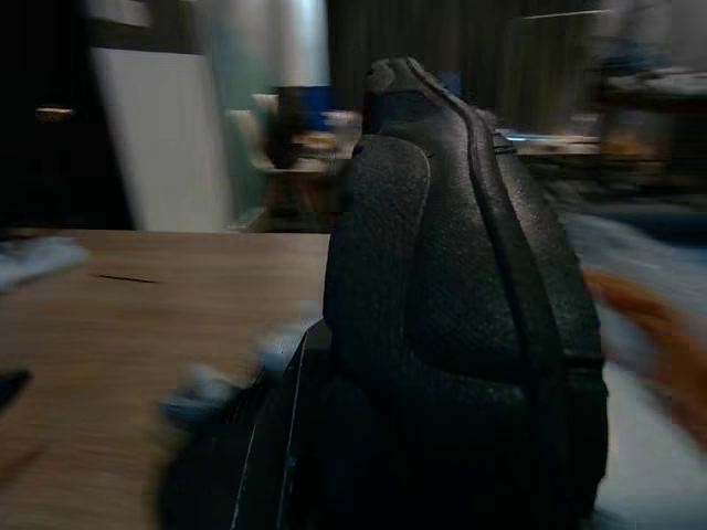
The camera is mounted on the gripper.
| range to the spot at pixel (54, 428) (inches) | 12.9 |
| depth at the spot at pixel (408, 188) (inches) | 2.7 |
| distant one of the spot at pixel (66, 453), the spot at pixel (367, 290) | spot at pixel (66, 453) |
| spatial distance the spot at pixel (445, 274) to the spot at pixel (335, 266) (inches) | 0.6 |
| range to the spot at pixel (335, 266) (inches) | 2.6 |
